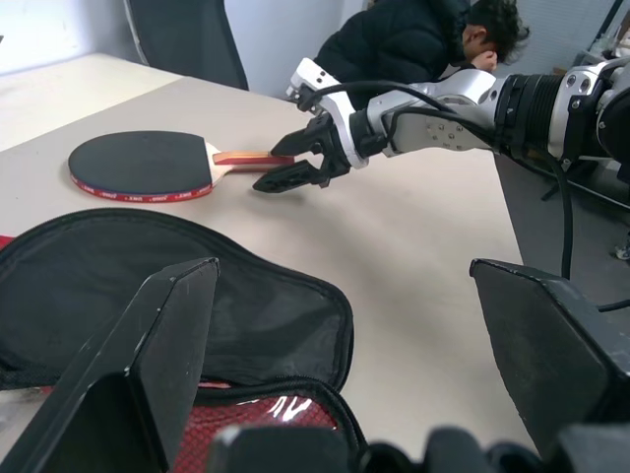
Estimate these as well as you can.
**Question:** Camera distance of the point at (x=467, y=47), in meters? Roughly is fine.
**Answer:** 1.15

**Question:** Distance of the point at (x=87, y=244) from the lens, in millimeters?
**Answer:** 313

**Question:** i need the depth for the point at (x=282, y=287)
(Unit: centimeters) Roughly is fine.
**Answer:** 31

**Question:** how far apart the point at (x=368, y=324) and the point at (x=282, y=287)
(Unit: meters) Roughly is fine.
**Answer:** 0.07

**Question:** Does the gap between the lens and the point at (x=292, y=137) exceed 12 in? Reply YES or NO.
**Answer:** YES

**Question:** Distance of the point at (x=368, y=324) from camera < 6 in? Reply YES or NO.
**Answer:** NO

